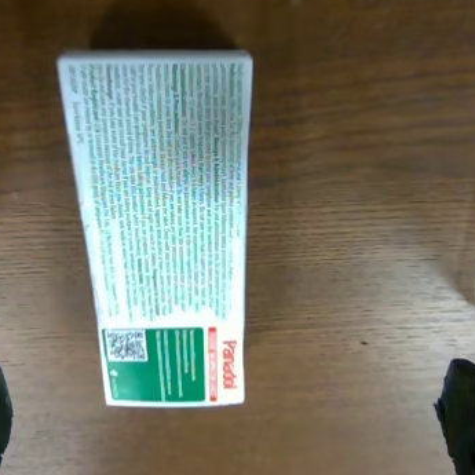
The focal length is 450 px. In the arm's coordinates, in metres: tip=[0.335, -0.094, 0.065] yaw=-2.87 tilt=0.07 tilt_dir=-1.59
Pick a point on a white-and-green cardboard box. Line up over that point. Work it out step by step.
White-and-green cardboard box: pixel (163, 227)
Going straight down, the gripper lands at: (224, 274)
Offset right in the picture ≈ -0.018 m
Offset up in the picture ≈ 0.016 m
Picture right, in the arm's axes = (cos(yaw), sin(yaw)) = (cos(-2.87), sin(-2.87)) = (-0.963, -0.268)
Picture up, in the arm's axes = (-sin(yaw), cos(yaw)) = (0.268, -0.963)
Move = offset right · picture right + offset up · picture up = -0.018 · (-0.963, -0.268) + 0.016 · (0.268, -0.963) = (0.022, -0.011) m
Goal = tip + move = (0.335, -0.094) + (0.022, -0.011) = (0.357, -0.105) m
Distance to move = √(0.022² + (-0.011)²) = 0.025 m
Lined up before the move (within 0.02 m)? 0.025 ≥ 0.02, so no
